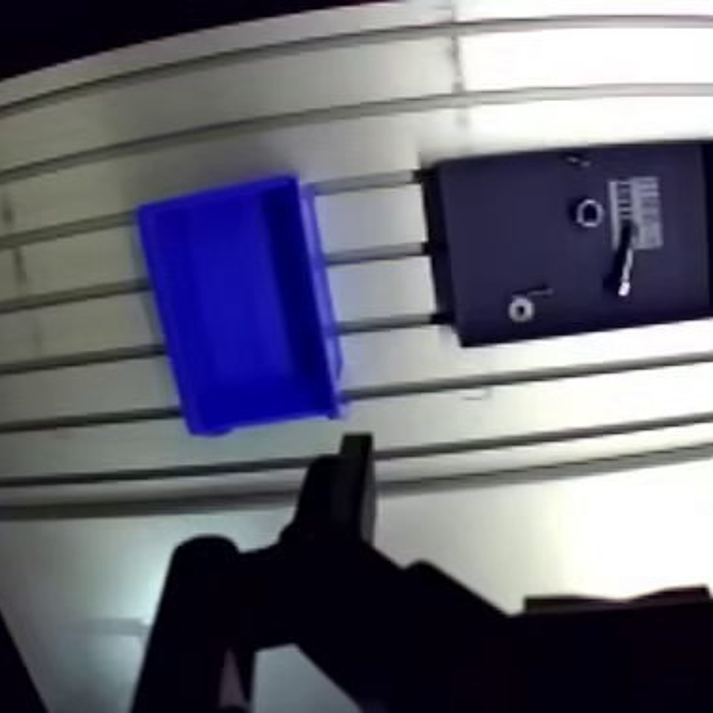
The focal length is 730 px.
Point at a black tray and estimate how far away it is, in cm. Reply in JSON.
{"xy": [478, 228], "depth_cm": 48.6}
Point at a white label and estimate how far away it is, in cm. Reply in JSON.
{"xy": [639, 196], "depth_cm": 48.2}
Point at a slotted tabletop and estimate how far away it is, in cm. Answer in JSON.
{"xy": [99, 169], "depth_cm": 47.3}
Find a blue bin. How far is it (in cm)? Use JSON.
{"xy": [236, 313], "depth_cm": 50.6}
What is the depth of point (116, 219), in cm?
49.1
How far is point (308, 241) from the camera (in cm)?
43.1
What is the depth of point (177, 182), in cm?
47.9
